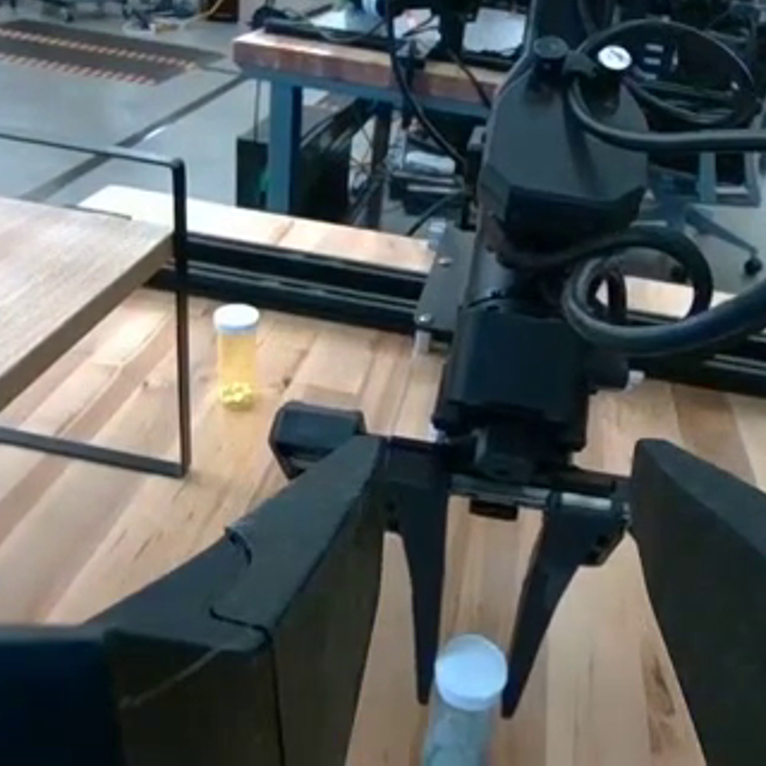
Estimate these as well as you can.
If you cropped inward from the right edge of this photo, which would be cut off first, the white cap at (472,661) or the yellow bottle at (238,319)? The white cap.
With the camera's leftward direction counted as positive, is the sideways correction the gripper needs to line up with the yellow bottle at (238,319) negative or positive? Positive.
